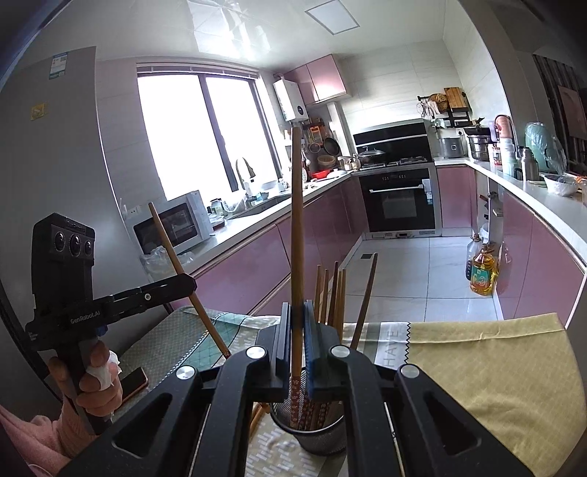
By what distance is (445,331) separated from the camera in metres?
0.299

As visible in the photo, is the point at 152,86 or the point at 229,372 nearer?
the point at 229,372

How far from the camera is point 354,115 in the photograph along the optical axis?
7.746ft

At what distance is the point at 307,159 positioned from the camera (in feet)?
8.171

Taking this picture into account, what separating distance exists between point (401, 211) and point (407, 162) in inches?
21.09

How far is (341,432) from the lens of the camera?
0.576 feet

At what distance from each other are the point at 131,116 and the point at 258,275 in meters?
1.306

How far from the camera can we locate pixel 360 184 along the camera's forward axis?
2.248m

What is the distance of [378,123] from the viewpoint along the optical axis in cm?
226.1

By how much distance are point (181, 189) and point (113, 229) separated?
107.7 centimetres

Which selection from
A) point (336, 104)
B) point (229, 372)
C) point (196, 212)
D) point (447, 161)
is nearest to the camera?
point (229, 372)

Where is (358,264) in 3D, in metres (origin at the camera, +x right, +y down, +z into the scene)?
(0.605, 0.099, 2.126)

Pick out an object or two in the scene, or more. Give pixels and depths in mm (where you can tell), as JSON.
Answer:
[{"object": "phone", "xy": [134, 382], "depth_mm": 359}, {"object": "yellow cloth", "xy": [488, 363]}]

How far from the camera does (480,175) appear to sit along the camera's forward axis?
1.253 metres

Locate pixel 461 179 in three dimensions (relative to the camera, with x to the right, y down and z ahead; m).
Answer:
(1.606, -0.724, 1.656)

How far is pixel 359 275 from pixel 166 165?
5.907 ft

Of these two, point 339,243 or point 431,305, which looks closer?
point 431,305

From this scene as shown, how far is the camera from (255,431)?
0.814 feet
